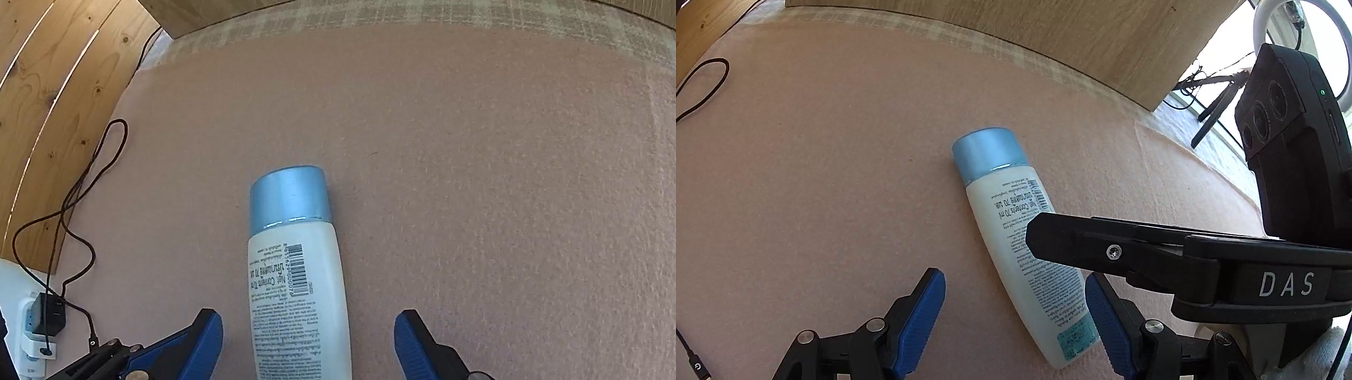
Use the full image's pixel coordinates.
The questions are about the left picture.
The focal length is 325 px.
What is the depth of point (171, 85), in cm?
31.0
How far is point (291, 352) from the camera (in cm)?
12.9
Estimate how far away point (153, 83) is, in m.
0.34
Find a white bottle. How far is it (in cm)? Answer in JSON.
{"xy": [300, 339], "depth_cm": 12.9}
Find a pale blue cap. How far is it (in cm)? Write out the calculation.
Position in the image: (290, 198)
Edge pixels: (249, 205), (327, 192)
Apparent size = √((327 - 249)² + (205 - 192)²) = 79 px
Physical size ≈ 3.9 cm
Depth = focal length × physical size / apparent size = 325 × 3.9 / 79 = 16.0 cm
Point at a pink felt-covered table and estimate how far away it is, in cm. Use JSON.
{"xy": [516, 208], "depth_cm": 12.0}
